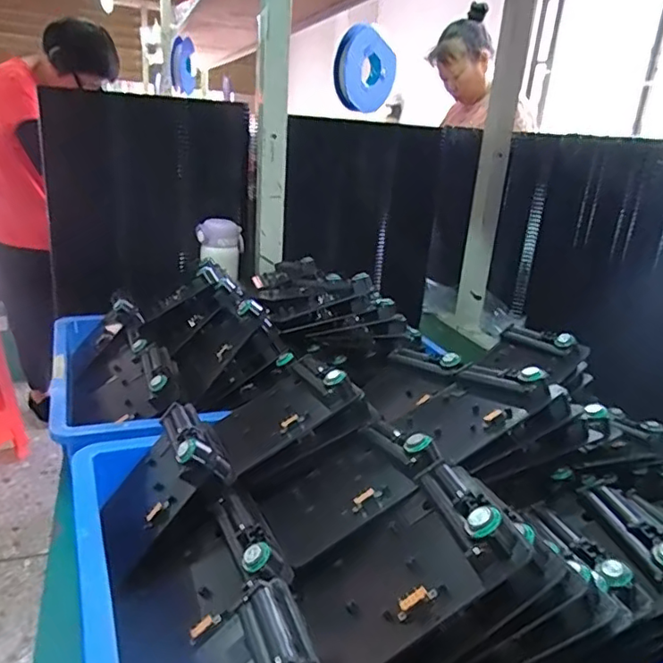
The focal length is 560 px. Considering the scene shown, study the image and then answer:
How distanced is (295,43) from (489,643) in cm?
213.5

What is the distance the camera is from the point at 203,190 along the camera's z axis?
1161 mm

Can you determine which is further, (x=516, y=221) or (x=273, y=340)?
(x=516, y=221)

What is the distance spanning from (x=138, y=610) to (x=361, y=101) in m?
1.422

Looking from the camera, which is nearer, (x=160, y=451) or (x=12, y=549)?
(x=160, y=451)

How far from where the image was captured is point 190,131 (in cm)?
105.6

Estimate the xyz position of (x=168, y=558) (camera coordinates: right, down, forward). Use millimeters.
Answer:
(-127, 177, 437)

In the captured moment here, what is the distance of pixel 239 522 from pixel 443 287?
3.263 feet

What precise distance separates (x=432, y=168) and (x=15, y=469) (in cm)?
169.7

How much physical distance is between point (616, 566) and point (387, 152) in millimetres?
961

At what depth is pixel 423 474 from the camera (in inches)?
15.04

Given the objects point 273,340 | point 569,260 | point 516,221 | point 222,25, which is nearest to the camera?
point 273,340

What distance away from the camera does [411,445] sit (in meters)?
0.411

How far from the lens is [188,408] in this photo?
538 mm

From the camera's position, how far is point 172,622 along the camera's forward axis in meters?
0.396

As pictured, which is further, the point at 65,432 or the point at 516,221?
the point at 516,221

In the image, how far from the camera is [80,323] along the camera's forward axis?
86.4 cm

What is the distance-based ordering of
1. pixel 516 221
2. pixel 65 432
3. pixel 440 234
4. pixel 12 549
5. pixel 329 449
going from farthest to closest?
pixel 12 549
pixel 440 234
pixel 516 221
pixel 65 432
pixel 329 449

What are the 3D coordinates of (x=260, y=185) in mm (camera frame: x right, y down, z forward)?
(-124, -254, 975)

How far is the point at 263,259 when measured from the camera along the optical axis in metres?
0.993

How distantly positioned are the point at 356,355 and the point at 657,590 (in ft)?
1.303

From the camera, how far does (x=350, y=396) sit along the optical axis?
501 mm

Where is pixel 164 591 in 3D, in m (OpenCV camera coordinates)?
(-0.125, 0.194, 0.420)
